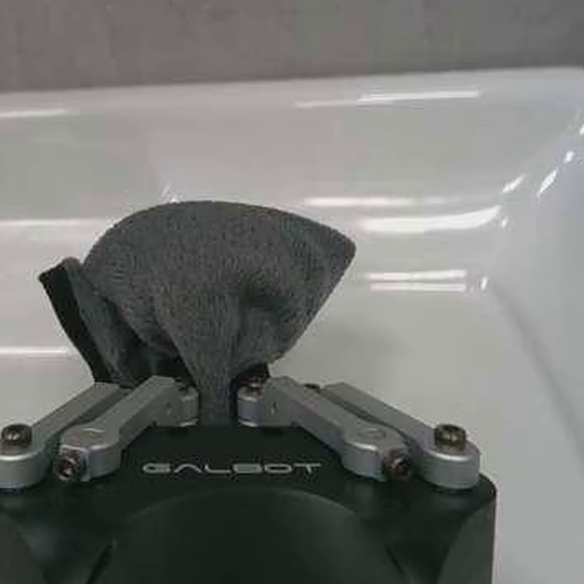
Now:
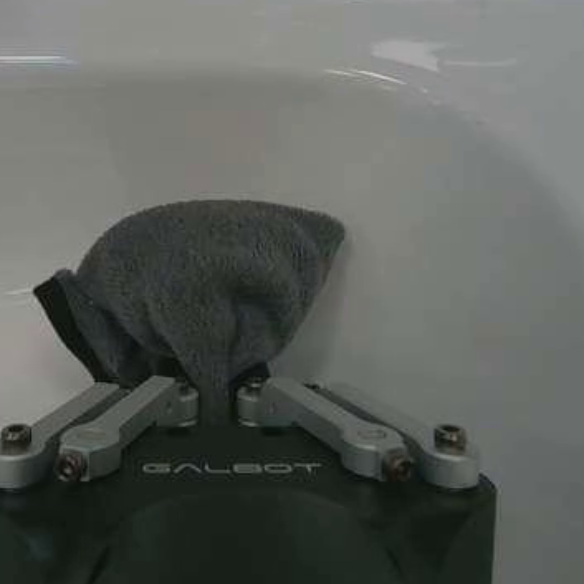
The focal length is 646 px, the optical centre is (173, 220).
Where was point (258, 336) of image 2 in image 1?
moved
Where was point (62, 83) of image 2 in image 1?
out of view
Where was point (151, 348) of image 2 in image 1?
moved
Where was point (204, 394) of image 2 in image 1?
moved
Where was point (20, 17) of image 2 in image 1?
out of view
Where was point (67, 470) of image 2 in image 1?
on the gripper
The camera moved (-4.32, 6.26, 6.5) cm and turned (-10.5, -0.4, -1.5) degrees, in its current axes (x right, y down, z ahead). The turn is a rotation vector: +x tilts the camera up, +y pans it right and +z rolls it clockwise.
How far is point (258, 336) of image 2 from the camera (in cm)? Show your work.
Match in image 1: it moved, so can't triangulate
Depth ≈ 17.7 cm
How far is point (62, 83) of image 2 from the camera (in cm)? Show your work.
Match in image 1: out of view, so can't triangulate
Depth ≈ 24.3 cm
